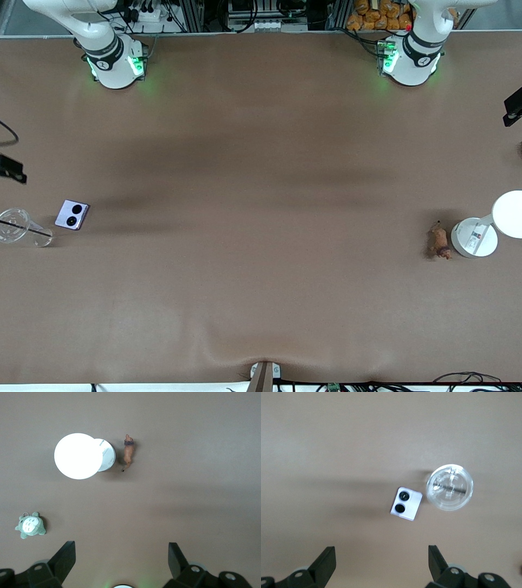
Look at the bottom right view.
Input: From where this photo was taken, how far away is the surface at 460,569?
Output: 10.5 cm
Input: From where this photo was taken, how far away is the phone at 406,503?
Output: 47.6 cm
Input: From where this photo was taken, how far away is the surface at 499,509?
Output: 47.4 cm
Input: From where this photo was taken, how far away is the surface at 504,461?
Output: 45.3 cm
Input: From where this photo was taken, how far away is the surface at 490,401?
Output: 43.1 cm
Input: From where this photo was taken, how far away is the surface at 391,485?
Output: 48.5 cm
